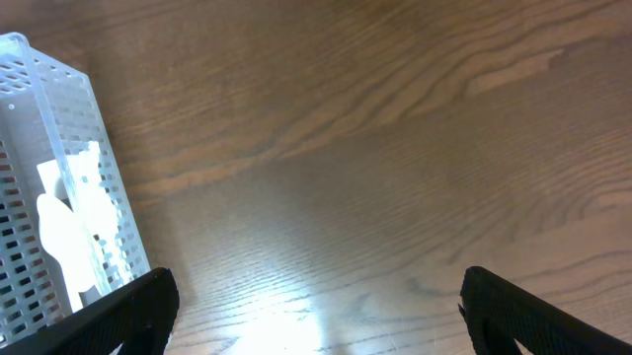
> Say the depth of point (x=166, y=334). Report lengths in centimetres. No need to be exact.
9 cm
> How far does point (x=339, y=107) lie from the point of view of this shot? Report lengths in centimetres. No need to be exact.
36 cm
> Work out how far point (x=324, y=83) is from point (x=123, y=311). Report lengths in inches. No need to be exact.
13 in
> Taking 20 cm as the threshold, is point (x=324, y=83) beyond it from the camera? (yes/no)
yes
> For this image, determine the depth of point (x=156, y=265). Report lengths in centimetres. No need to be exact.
37 cm
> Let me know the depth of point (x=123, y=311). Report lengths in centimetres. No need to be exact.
7 cm
